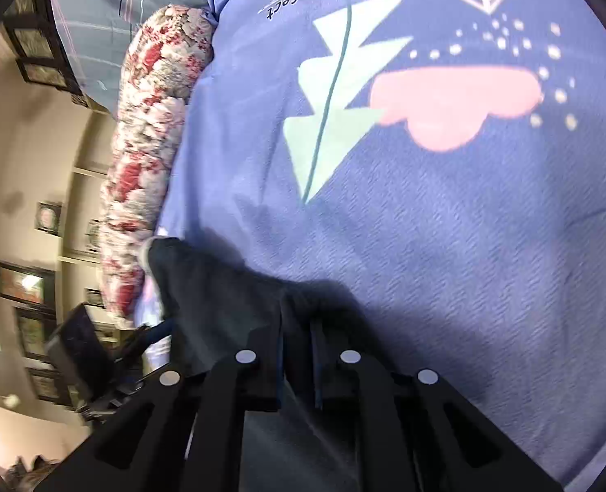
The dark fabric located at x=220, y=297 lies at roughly 6.8 in from the camera.
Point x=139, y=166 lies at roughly 16.5 in from the camera.
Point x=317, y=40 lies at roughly 6.2 in from the camera.
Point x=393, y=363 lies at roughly 4.0 in from the camera.
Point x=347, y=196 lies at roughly 5.3 in from the camera.
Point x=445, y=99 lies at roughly 3.6 in from the camera.
